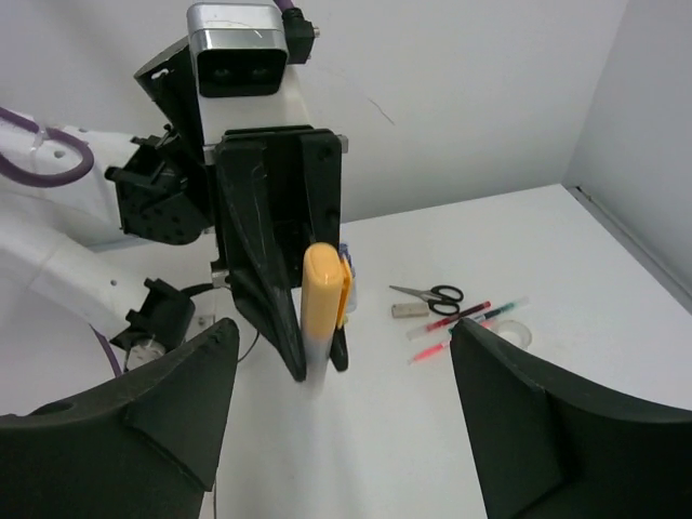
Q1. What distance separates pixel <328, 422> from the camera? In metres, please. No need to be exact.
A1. Maybe 0.53 metres.

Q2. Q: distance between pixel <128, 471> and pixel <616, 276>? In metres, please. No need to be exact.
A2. Somewhere around 0.76 metres.

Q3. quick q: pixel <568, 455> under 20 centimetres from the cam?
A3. yes

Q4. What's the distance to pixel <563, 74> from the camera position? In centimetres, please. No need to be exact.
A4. Around 79 centimetres.

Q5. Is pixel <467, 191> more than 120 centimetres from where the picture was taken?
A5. no

